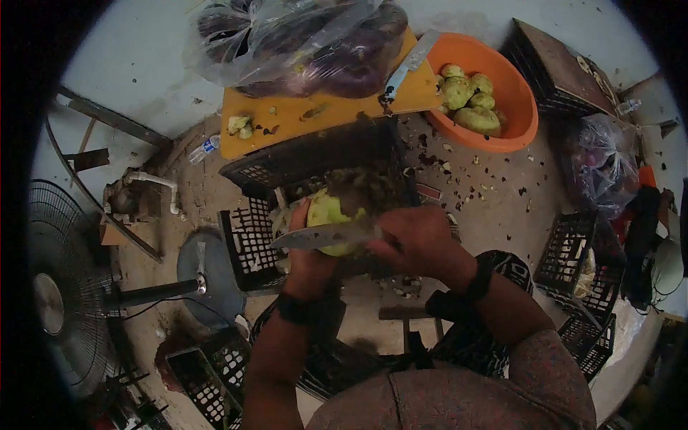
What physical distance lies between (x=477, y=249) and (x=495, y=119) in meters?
0.469

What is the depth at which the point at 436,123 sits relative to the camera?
2.430 ft

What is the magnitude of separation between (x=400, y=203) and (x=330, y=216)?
47.7cm

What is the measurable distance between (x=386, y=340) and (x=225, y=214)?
652mm

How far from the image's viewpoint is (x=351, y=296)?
742 millimetres

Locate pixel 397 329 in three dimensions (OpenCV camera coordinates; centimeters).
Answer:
(11.8, 35.0, 69.5)

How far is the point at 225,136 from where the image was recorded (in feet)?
1.553

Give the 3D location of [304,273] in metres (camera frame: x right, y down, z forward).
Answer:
(-0.080, 0.062, 0.285)

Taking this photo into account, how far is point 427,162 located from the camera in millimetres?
737

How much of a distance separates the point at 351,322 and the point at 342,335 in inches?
2.76

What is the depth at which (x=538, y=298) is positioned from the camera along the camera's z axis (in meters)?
0.660

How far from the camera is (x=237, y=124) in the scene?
1.438ft

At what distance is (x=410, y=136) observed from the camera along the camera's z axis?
28.95 inches

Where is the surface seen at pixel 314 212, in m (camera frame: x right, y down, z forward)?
(-0.058, -0.018, 0.252)

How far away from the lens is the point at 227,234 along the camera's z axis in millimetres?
503

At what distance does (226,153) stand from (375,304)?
0.659 meters

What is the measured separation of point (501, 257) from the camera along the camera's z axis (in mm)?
315
